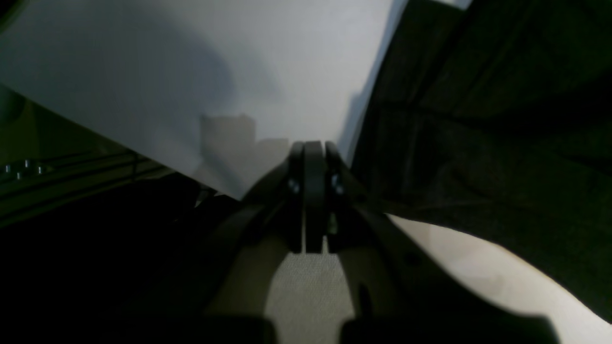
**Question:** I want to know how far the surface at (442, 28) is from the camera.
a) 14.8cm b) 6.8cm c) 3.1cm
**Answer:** a

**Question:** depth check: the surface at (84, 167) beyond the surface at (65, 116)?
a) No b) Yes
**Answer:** b

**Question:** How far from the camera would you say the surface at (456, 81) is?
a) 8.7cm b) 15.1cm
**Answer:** b

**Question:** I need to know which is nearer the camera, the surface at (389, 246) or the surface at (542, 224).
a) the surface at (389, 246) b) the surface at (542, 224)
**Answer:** a

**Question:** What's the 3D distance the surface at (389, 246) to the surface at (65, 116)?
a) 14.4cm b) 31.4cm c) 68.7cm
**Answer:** b

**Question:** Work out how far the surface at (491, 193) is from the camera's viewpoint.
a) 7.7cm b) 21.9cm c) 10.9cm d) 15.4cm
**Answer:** d

